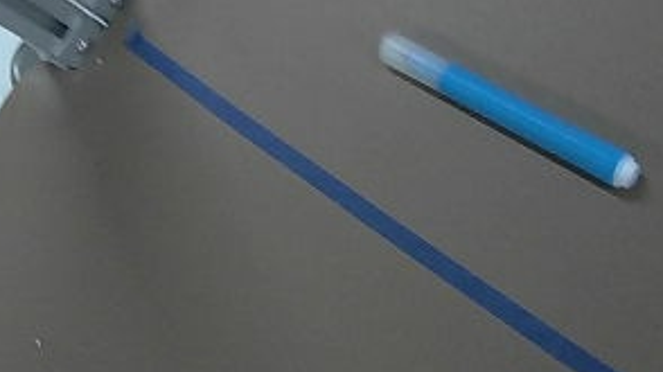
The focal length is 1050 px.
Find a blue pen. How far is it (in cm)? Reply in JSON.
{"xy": [571, 145], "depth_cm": 47.7}
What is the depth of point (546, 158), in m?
0.490
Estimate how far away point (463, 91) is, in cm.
51.0
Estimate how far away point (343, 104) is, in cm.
54.3
